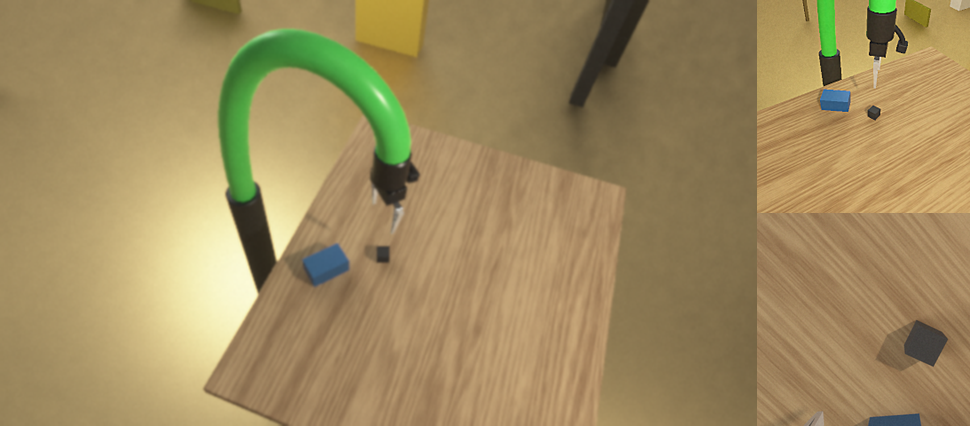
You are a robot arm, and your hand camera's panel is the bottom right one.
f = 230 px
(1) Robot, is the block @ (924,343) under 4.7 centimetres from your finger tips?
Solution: no
